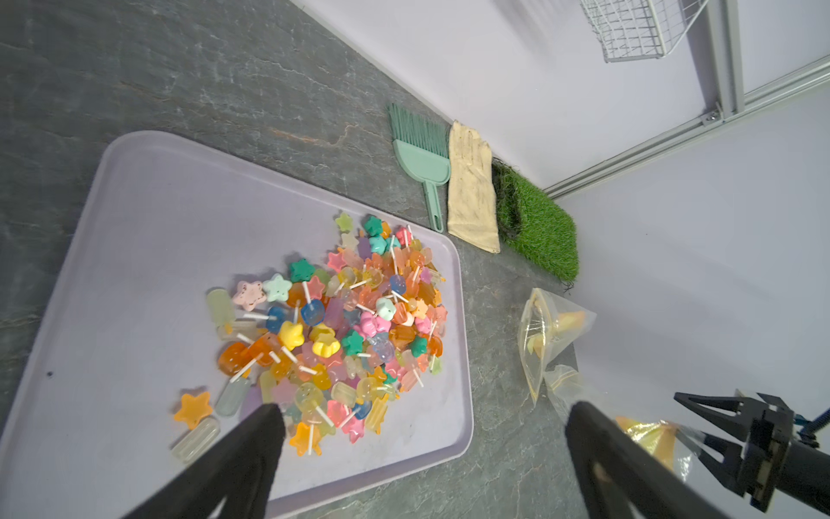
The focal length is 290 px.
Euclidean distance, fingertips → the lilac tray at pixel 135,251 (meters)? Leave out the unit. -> 0.239
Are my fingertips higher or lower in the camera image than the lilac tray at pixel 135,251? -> lower
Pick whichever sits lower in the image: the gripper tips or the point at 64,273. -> the gripper tips
